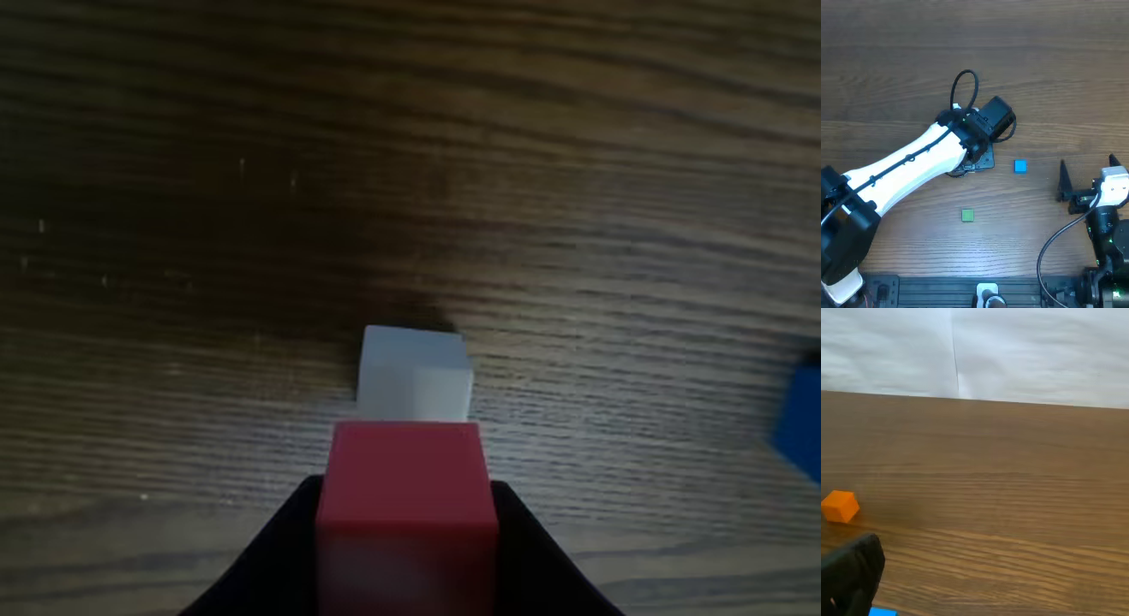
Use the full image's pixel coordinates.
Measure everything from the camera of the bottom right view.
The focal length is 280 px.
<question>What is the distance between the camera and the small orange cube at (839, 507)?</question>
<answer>34.4 centimeters</answer>
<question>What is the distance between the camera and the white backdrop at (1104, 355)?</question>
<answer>51.7 centimeters</answer>
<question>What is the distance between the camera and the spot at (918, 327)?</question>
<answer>59.8 centimeters</answer>
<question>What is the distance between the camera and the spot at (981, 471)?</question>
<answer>42.0 centimeters</answer>
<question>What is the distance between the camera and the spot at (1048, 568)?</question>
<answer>27.0 centimeters</answer>
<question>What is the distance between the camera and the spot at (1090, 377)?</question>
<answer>54.9 centimeters</answer>
